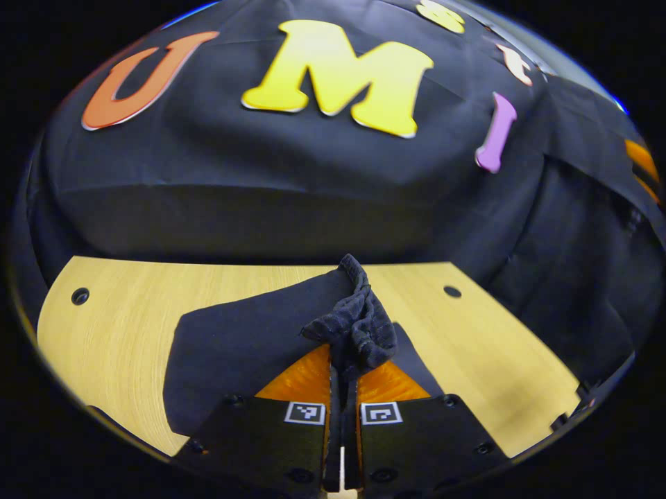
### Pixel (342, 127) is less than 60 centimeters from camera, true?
Yep.

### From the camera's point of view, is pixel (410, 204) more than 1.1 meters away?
Nope.

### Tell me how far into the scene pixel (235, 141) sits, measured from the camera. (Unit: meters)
0.300 meters.

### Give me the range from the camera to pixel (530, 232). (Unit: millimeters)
639 millimeters.

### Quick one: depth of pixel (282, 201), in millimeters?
387 millimeters.

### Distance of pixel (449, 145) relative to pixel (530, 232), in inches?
24.9 inches.

